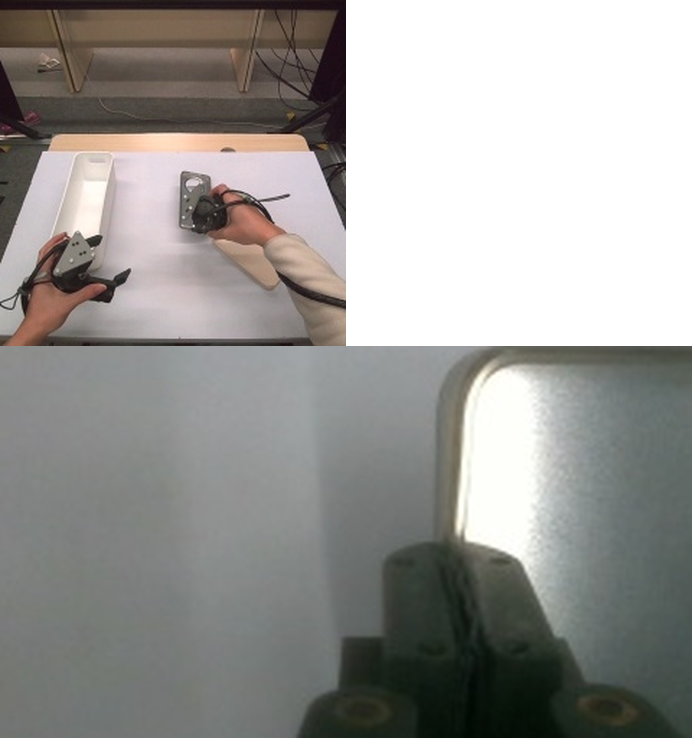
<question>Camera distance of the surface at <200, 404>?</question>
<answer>Roughly 14.2 centimetres.</answer>
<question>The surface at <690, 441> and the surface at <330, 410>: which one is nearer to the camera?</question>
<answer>Pretty sure it's the surface at <690, 441>.</answer>
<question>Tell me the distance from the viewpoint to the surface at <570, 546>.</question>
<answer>Maybe 9.6 centimetres.</answer>
